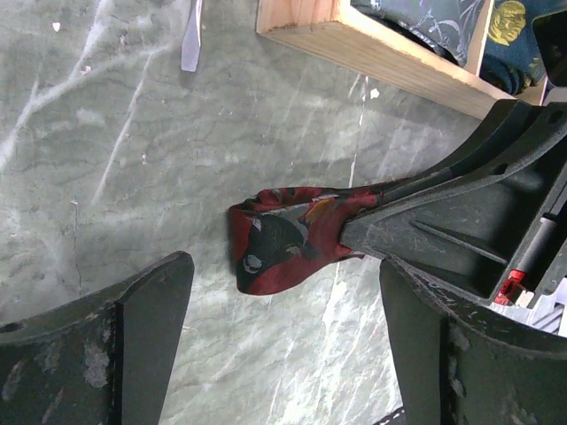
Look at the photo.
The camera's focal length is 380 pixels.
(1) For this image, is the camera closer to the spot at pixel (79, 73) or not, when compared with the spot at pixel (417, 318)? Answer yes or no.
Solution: no
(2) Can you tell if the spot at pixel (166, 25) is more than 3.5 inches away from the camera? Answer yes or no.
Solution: yes
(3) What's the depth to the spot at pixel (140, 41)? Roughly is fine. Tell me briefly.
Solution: Roughly 6 inches from the viewpoint.
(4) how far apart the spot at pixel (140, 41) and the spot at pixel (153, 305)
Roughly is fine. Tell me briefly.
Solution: Looks like 4 inches.
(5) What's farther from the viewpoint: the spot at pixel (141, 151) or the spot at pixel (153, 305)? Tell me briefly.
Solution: The spot at pixel (141, 151).
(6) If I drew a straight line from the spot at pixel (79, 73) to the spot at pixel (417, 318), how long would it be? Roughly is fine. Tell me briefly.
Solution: Looks like 5 inches.
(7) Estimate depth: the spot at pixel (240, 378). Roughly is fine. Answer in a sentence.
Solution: The spot at pixel (240, 378) sits about 8 inches away.
